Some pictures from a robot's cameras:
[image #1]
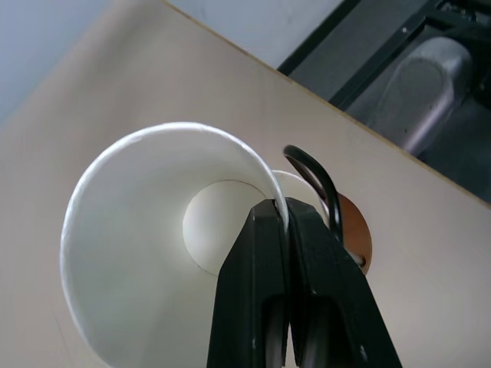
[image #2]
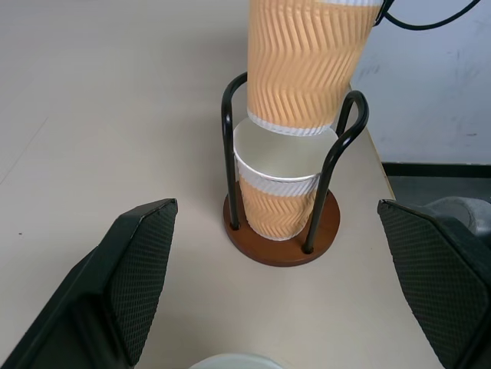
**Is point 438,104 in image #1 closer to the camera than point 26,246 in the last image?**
no

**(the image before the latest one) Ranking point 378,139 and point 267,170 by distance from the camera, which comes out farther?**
point 378,139

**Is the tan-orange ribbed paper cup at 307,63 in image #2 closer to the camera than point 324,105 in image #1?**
yes

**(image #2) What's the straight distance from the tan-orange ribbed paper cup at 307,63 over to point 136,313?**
12.8 centimeters

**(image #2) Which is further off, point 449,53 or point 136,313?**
point 449,53

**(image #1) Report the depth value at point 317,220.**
7.5 centimeters

